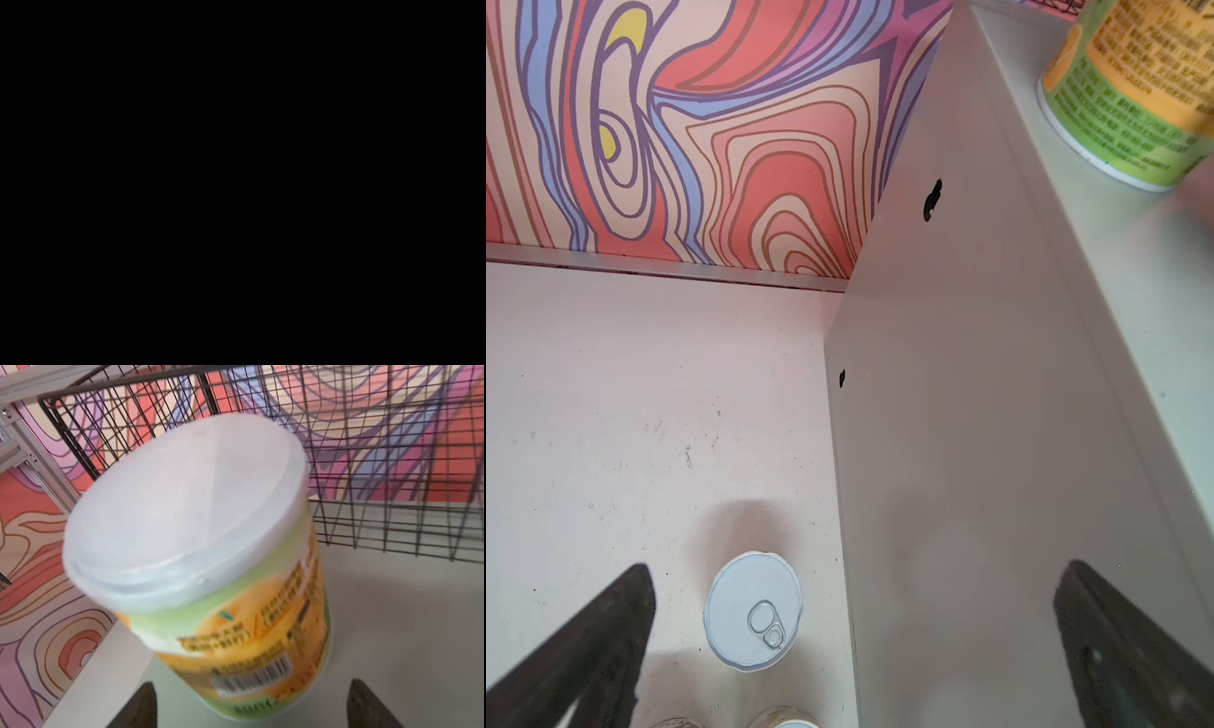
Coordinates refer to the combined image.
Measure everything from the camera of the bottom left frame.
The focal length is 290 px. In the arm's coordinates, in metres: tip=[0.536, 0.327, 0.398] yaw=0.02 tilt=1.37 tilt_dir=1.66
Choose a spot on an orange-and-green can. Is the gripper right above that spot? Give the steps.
Orange-and-green can: at (208, 564)
Spot straight below the gripper: (243, 696)
Error right in the image ~ 0.009 m, after correcting for the viewing angle (in raw pixels, the point is left of the landing spot)
Error up in the image ~ 0.002 m
Image right, in the arm's axes = (cos(yaw), sin(yaw)) = (cos(0.02), sin(0.02)) = (1.000, 0.020)
Image up, in the arm's axes = (-sin(yaw), cos(yaw)) = (-0.020, 1.000)
Move = error right * image right + error up * image up = 0.009 * (1.000, 0.020) + 0.002 * (-0.020, 1.000) = (0.009, 0.002) m
New position = tip + move = (0.536, 0.327) + (0.009, 0.002) = (0.545, 0.329) m
Length of the move = sqrt(0.009**2 + 0.002**2) = 0.009 m
Lined up (within 0.02 m)? 0.009 < 0.02, so yes
